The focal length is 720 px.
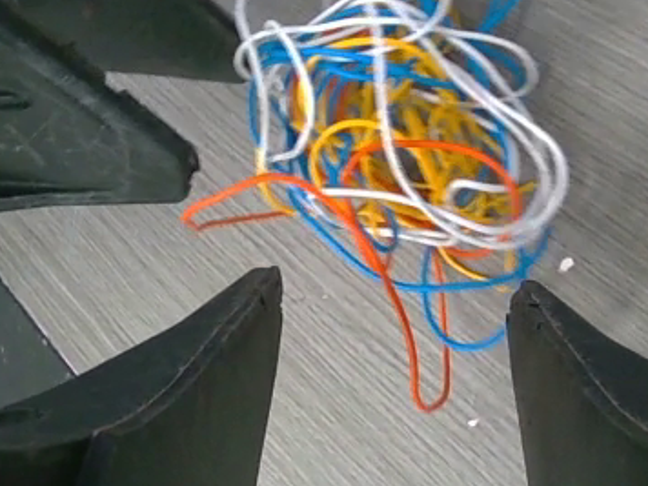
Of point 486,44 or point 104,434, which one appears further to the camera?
point 486,44

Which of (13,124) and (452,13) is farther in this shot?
(452,13)

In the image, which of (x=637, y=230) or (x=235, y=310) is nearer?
(x=235, y=310)

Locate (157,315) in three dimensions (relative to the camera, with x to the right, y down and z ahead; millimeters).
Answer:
(-71, 31, 319)

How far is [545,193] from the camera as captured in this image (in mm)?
198

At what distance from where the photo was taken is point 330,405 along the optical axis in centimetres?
26.7

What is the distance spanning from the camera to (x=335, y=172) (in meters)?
0.212

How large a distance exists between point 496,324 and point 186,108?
15.7cm

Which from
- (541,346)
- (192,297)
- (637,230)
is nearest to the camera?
(541,346)

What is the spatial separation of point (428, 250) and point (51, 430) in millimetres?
173

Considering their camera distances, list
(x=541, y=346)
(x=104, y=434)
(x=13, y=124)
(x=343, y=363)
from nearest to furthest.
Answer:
(x=104, y=434), (x=541, y=346), (x=13, y=124), (x=343, y=363)

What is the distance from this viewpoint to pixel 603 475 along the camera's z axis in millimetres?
76

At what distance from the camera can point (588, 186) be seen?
0.204 meters

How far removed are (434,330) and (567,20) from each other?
0.355 feet

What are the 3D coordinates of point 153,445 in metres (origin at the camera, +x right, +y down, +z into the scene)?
(-0.018, 0.021, 0.078)

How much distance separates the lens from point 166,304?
31.6cm

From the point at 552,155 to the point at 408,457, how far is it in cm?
11.6

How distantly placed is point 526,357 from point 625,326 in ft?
0.312

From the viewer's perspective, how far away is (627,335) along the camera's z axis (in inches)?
7.91

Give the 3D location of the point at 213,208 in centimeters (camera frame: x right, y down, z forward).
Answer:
(-4.4, -1.4, 29.5)

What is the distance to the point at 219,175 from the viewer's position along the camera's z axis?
292 millimetres

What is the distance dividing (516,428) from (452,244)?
0.064 metres

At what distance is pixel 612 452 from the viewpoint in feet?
0.240
